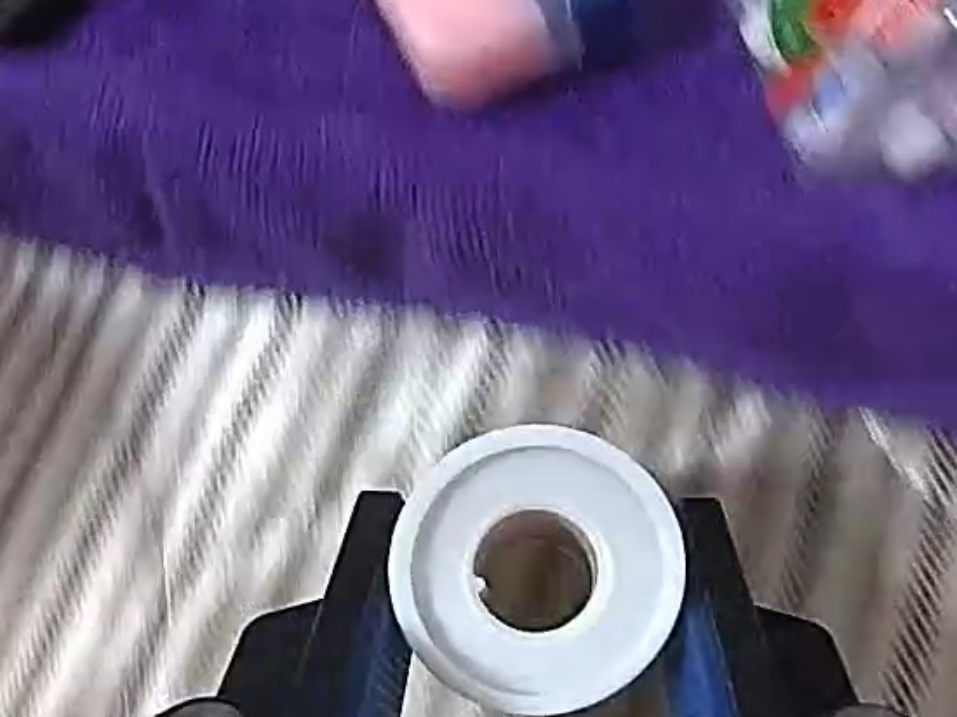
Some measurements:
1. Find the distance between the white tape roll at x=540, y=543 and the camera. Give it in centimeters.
It's roughly 10.5 cm from the lens.
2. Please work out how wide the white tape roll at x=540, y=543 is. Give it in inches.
Probably around 1.1 in.
